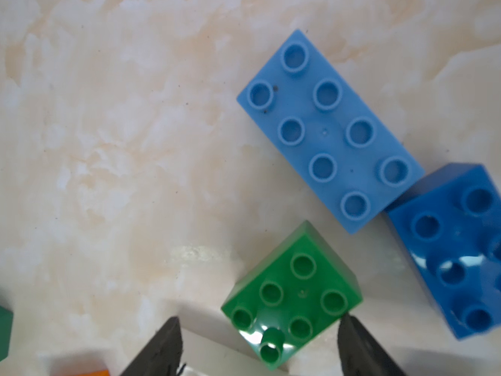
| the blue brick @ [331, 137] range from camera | 8.8 cm |
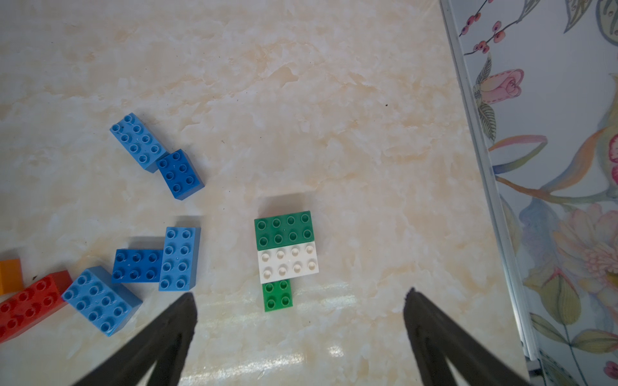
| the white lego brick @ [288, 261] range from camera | 23.7 cm |
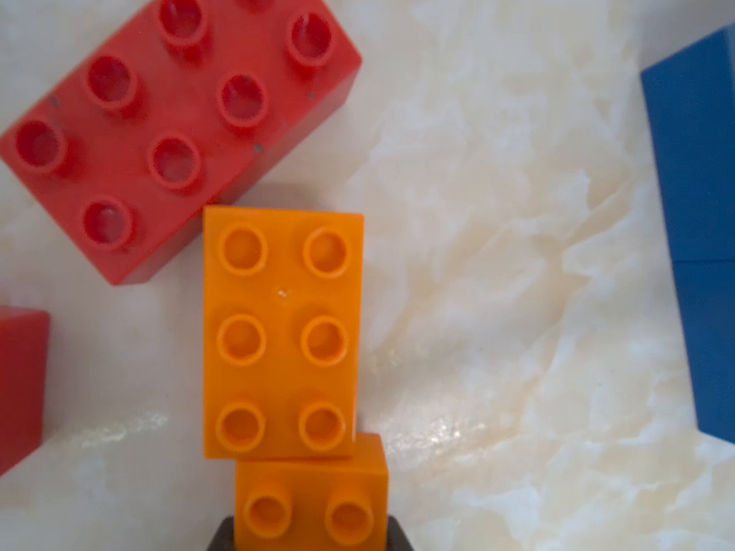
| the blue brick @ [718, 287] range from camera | 9.6 cm |
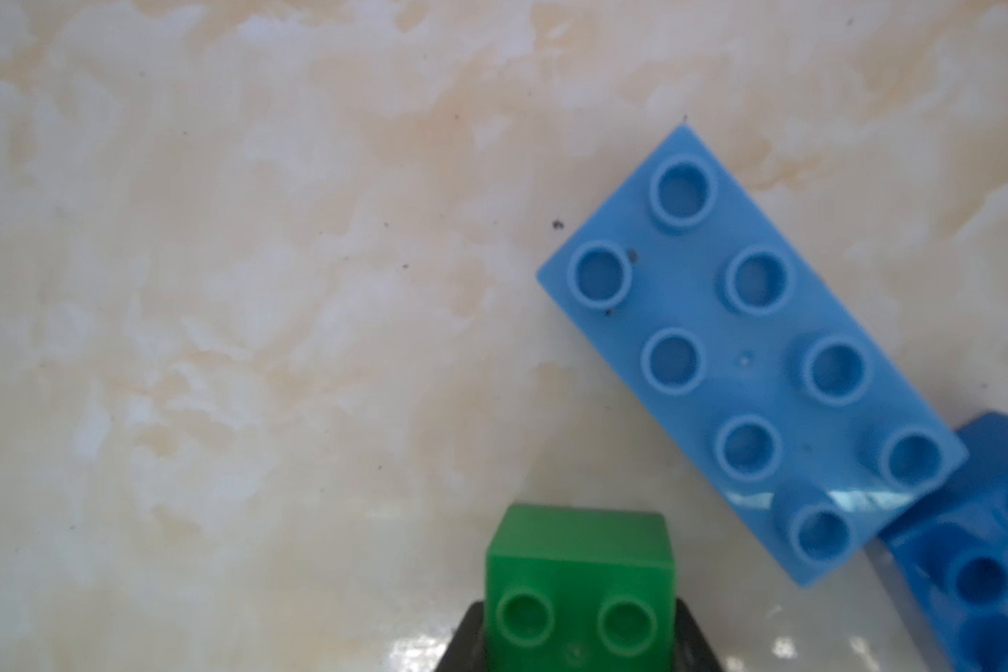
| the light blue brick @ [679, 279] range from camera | 7.3 cm |
